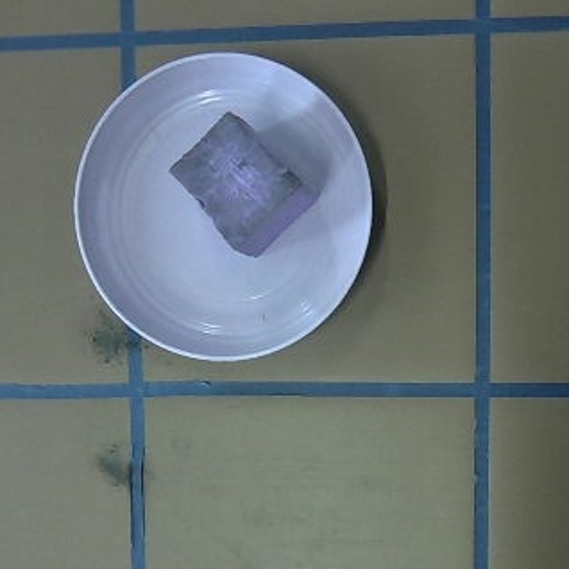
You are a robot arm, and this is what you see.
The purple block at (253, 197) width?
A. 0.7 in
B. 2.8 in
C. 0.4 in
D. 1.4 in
B
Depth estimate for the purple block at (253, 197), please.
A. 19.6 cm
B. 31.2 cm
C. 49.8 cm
C
